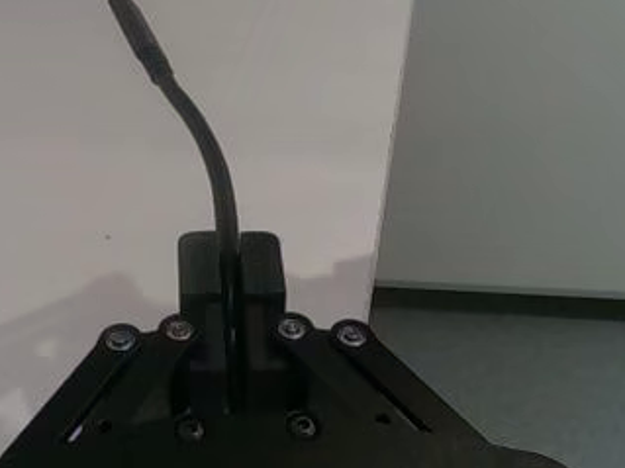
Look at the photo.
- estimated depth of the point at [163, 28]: 51 cm
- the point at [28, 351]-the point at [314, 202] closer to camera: The point at [28, 351]
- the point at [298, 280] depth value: 35 cm
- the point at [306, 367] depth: 14 cm
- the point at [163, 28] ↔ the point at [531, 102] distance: 61 cm
